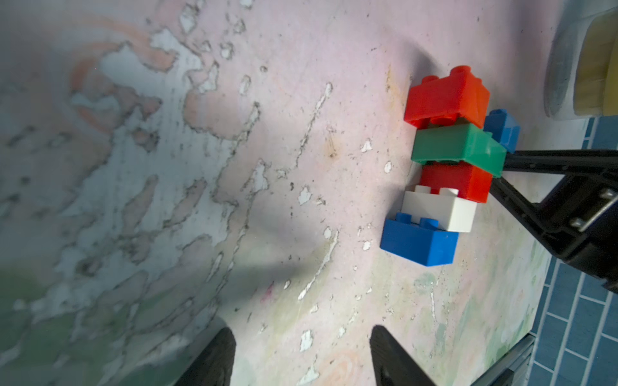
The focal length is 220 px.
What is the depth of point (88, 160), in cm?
6.3
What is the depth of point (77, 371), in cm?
6.9
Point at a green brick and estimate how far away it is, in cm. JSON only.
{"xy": [460, 142], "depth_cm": 12.3}
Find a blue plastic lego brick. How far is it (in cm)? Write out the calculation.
Pixel: (423, 244)
Opposite edges: (382, 232), (455, 248)
Apparent size = sqrt((455 - 382)**2 + (248 - 232)**2) = 75 px
Actual size ~ 4.5 cm
Distance = focal length * actual size / apparent size = 220 * 4.5 / 75 = 13.2 cm
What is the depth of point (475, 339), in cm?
29.3
